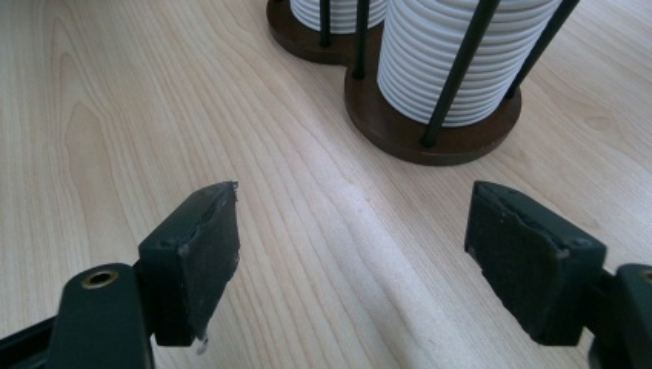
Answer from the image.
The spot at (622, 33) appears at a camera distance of 243mm.
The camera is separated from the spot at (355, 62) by 203mm.
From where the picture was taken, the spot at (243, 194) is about 186mm away.
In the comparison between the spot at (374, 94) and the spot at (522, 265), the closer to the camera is the spot at (522, 265).
